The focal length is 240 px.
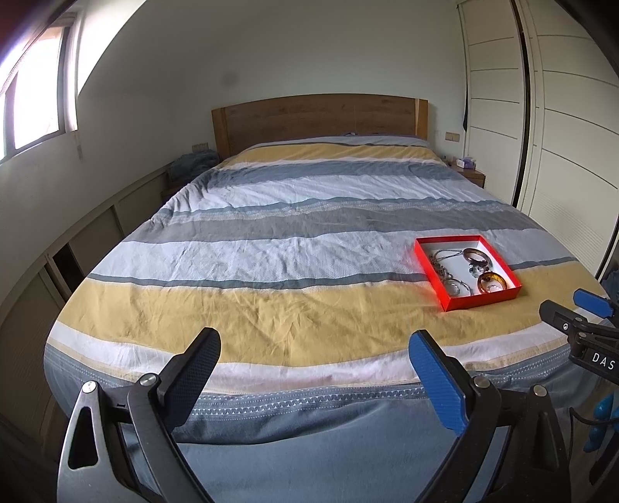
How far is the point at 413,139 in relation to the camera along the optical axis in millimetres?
1611

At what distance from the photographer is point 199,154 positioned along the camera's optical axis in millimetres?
1742

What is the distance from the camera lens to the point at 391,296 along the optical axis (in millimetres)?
423

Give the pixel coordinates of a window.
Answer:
(35,105)

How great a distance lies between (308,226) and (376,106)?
161.9 cm

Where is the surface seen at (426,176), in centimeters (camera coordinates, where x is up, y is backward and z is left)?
(47.4, -113.7, -61.0)

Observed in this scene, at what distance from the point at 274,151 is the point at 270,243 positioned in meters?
1.153

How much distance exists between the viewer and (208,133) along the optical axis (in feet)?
5.712

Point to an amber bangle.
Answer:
(492, 281)

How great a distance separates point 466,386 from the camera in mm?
64

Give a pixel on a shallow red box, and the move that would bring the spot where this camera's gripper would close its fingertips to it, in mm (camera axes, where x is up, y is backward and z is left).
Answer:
(474, 300), offset (-35, -245, -303)

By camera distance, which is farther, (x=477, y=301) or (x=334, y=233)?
(x=334, y=233)

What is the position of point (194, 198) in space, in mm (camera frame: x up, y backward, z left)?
(303, -984, 561)

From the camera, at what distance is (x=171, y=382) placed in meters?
0.065

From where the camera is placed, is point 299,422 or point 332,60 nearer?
point 299,422

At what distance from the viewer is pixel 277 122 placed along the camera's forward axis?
1.707m

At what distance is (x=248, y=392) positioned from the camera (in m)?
0.289

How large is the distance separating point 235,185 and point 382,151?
100.8 centimetres

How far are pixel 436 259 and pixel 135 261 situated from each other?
0.804 metres

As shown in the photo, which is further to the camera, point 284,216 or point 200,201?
point 200,201
